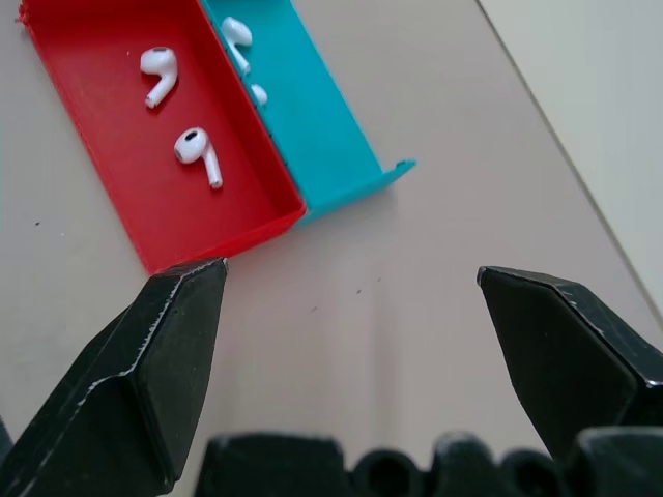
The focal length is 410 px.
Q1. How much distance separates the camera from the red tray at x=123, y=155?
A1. Estimated at 7.7 inches.

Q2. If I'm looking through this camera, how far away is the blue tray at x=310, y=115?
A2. The camera is 9.4 inches from the blue tray at x=310, y=115.

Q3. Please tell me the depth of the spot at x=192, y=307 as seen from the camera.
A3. I'd estimate 3.0 inches.

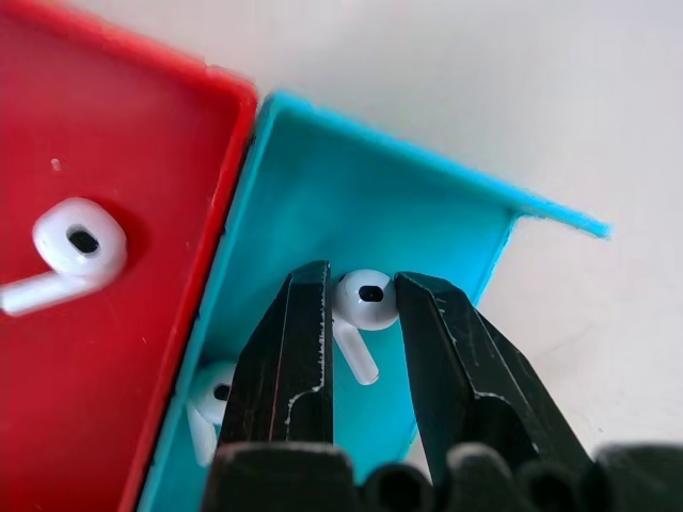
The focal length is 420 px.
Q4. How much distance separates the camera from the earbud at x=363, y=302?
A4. Estimated at 3.9 inches.

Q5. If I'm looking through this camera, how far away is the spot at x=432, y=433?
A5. The camera is 2.8 inches from the spot at x=432, y=433.

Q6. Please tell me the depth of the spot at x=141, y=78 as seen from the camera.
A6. I'd estimate 3.3 inches.

